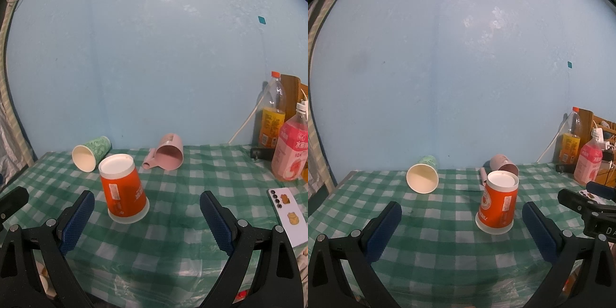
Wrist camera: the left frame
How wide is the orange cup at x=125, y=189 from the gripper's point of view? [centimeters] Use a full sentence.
To fit around the orange cup at x=125, y=189, the fingers should spread 6.6 centimeters.
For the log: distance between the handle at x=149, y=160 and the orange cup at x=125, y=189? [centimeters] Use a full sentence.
Taking depth into account, the handle at x=149, y=160 and the orange cup at x=125, y=189 are 17.4 centimeters apart.
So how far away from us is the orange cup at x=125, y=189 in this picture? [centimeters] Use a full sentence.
In camera coordinates, the orange cup at x=125, y=189 has a depth of 22.4 centimeters.
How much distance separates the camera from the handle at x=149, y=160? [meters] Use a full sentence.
The handle at x=149, y=160 is at a depth of 0.388 meters.
